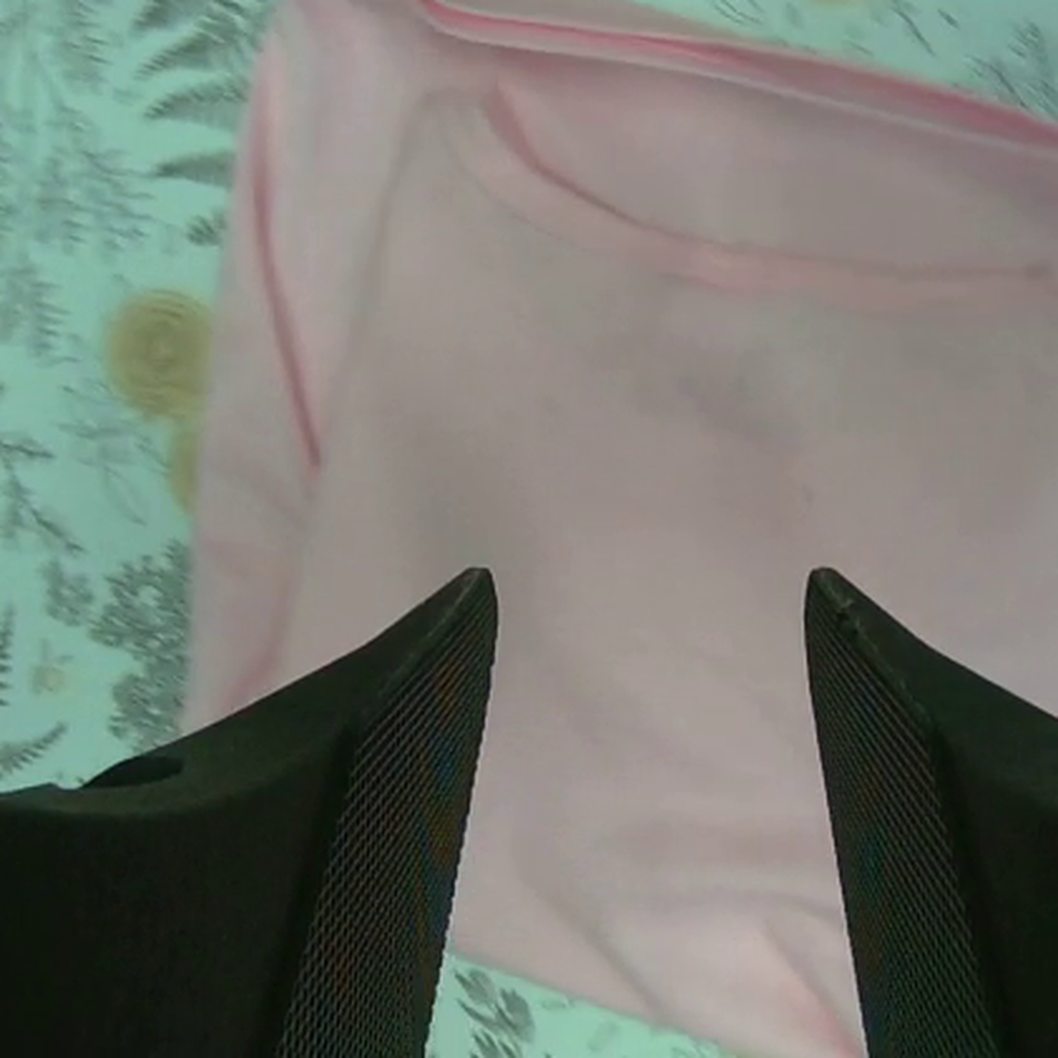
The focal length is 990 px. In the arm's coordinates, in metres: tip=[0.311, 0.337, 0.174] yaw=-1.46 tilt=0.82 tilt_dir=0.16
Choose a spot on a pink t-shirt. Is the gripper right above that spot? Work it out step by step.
Pink t-shirt: pixel (624, 310)
Spot straight below the gripper: (683, 498)
Offset right in the picture ~ -0.019 m
Offset up in the picture ~ 0.057 m
Picture right, in the arm's axes = (cos(yaw), sin(yaw)) = (cos(-1.46), sin(-1.46)) = (0.111, -0.994)
Picture up, in the arm's axes = (-sin(yaw), cos(yaw)) = (0.994, 0.111)
Move = offset right * picture right + offset up * picture up = -0.019 * (0.111, -0.994) + 0.057 * (0.994, 0.111) = (0.055, 0.025) m
Goal = tip + move = (0.311, 0.337) + (0.055, 0.025) = (0.366, 0.362) m
Length of the move = sqrt(0.055**2 + 0.025**2) = 0.060 m
Lined up (within 0.02 m)? 0.060 >= 0.02, so no
